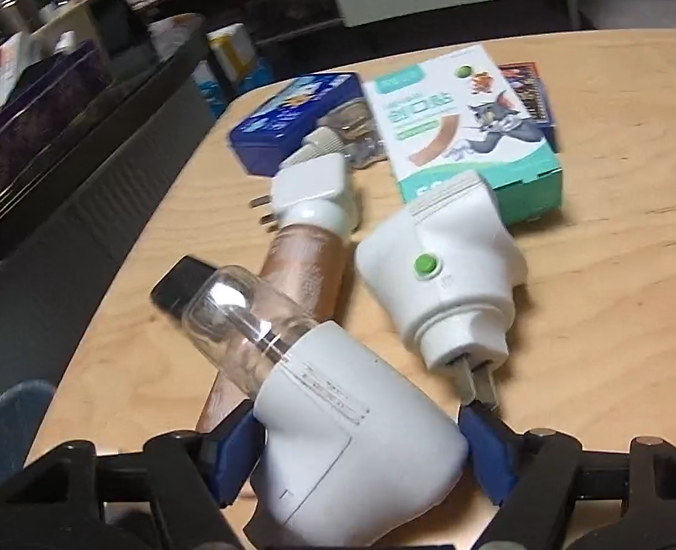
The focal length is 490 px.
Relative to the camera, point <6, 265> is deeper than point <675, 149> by 7 inches.
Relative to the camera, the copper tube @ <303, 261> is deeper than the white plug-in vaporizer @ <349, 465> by 3 inches.
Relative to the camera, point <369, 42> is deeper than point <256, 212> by 46 inches.
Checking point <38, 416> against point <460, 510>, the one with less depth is point <460, 510>.
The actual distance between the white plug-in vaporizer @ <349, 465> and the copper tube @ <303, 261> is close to 4 inches.
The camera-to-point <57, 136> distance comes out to 16 inches.
